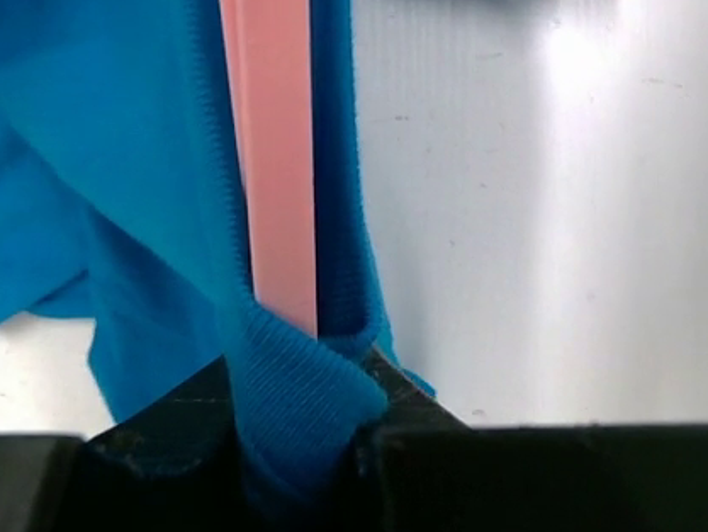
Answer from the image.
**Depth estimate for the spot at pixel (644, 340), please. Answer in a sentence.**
Measured from the camera, the spot at pixel (644, 340) is 0.268 metres away.

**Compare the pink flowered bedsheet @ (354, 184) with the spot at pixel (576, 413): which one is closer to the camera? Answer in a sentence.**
I don't see any pink flowered bedsheet in this image.

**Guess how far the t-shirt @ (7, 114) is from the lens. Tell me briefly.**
The t-shirt @ (7, 114) is at a depth of 0.219 metres.

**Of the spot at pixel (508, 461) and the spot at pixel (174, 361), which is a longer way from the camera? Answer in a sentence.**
As for the spot at pixel (508, 461) and the spot at pixel (174, 361), the farther away is the spot at pixel (174, 361).

